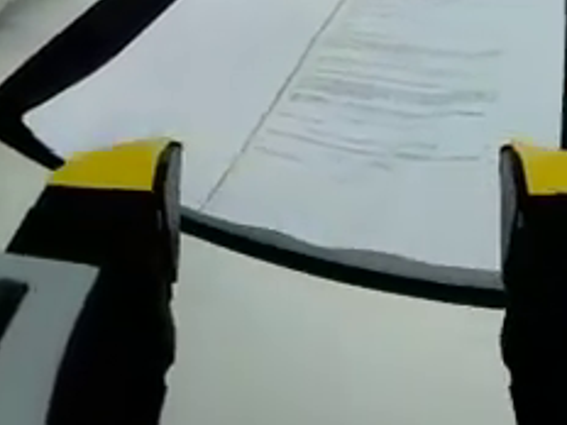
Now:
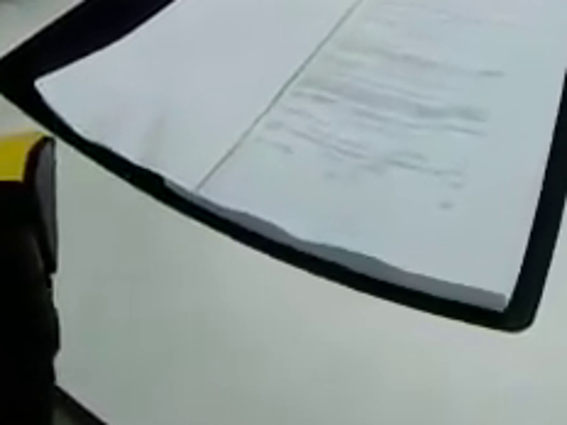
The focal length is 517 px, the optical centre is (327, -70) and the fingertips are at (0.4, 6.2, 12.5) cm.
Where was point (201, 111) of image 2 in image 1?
[196, 127]
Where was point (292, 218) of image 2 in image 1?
[304, 225]
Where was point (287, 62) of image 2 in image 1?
[278, 67]
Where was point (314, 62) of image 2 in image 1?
[305, 63]
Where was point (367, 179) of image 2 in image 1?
[377, 175]
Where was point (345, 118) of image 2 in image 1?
[346, 116]
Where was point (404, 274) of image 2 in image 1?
[428, 267]
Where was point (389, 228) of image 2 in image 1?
[407, 222]
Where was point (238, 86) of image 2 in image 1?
[231, 97]
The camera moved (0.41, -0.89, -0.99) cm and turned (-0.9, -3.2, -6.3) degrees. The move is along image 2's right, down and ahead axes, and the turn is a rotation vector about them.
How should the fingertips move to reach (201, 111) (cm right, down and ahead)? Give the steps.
Match in image 1: (196, 127)
Lens distortion: too large to triangulate
Estimated depth: about 33.7 cm
Right of the camera: about -8.8 cm
Down from the camera: about 12.6 cm
Offset = (right, down, depth) - fingertips = (-8.8, 12.6, 33.7) - (0.4, 6.2, 12.5) = (-9.2, 6.4, 21.2) cm
If I closed now, would that point be between the fingertips? no
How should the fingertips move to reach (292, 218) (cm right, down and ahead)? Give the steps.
Match in image 1: (304, 225)
Lens distortion: too large to triangulate
Estimated depth: about 24.7 cm
Right of the camera: about -1.9 cm
Down from the camera: about 15.6 cm
Offset = (right, down, depth) - fingertips = (-1.9, 15.6, 24.7) - (0.4, 6.2, 12.5) = (-2.3, 9.4, 12.2) cm
If I closed now, would that point be between the fingertips? no
